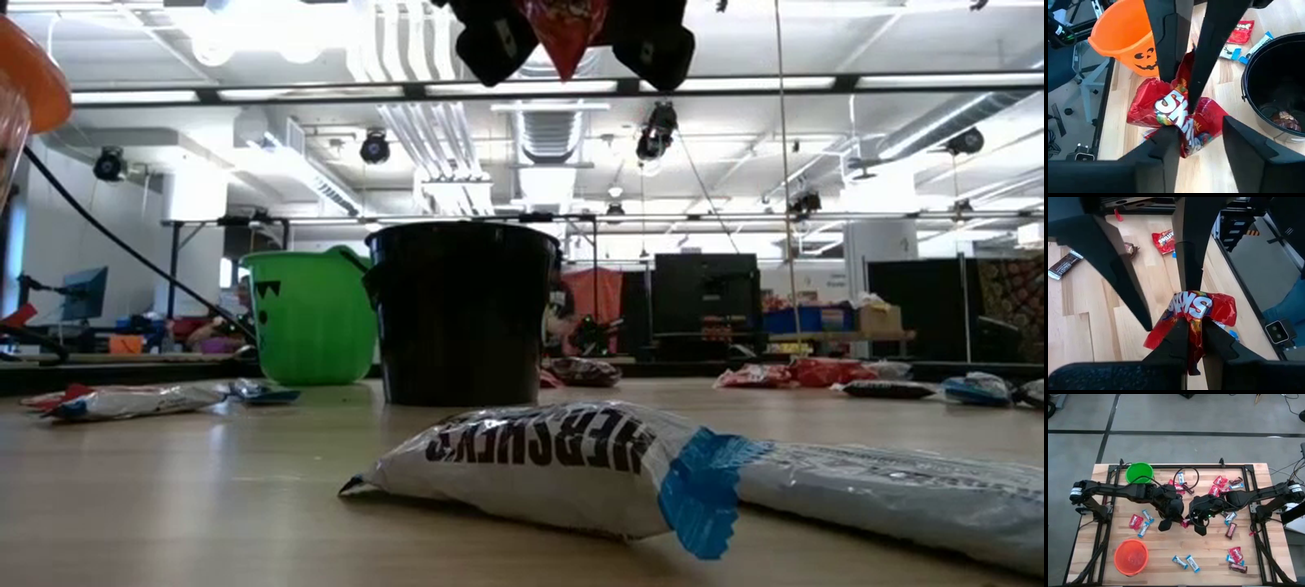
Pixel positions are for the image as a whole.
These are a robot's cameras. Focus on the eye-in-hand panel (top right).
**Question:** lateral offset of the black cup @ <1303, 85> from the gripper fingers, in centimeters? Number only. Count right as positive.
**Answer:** 19.4

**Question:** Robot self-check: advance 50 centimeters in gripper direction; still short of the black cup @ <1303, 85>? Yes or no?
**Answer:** No

